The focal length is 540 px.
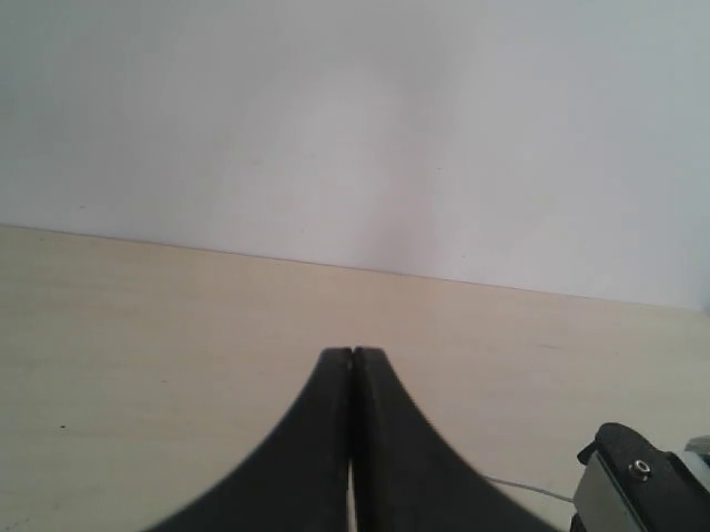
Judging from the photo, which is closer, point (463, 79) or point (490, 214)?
point (463, 79)

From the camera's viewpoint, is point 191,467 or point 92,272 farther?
point 92,272

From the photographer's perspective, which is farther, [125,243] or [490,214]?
[490,214]

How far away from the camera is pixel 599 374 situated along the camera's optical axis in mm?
694

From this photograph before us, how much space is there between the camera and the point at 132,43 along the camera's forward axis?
0.541m

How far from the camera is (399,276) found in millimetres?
772

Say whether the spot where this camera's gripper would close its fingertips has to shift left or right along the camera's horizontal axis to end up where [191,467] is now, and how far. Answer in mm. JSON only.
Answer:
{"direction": "left", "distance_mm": 119}

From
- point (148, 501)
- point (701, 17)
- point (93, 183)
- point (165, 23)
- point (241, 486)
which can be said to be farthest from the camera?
point (701, 17)

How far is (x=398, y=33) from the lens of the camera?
0.600 metres

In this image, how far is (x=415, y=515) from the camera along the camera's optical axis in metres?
0.061

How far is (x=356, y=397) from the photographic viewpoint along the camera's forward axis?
3.72 inches

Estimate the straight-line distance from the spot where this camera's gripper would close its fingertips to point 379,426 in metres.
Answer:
0.036

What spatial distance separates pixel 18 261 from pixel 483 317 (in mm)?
550

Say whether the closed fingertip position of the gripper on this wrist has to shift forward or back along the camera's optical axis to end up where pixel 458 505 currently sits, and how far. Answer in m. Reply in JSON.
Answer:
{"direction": "back", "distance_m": 0.056}

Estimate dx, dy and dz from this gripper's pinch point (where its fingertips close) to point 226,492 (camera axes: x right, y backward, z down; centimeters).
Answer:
(-1.7, 5.4, -0.2)

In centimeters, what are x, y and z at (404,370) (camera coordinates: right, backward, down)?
(5.4, -58.0, 13.8)

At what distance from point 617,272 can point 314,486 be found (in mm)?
929

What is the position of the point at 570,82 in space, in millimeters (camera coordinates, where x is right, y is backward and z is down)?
(271, -685, -198)

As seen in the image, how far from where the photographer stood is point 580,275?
873mm

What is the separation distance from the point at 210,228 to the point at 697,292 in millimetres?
841

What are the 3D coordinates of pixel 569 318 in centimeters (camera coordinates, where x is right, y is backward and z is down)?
(32.0, -81.2, 11.5)

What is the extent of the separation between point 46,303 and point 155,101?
227mm

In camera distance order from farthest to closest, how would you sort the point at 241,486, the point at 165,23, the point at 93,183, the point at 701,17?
1. the point at 701,17
2. the point at 93,183
3. the point at 165,23
4. the point at 241,486

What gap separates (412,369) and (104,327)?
0.307m

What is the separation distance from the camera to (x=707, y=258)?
927 mm

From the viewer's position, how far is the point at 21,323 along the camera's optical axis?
479 mm
